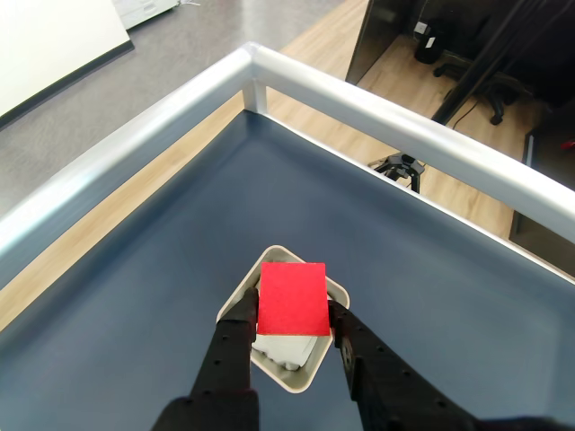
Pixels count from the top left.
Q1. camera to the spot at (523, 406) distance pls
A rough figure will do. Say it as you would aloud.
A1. twenty-three centimetres

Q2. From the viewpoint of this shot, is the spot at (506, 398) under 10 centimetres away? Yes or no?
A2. no

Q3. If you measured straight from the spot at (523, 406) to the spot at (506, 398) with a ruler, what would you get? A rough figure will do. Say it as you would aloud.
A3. two centimetres

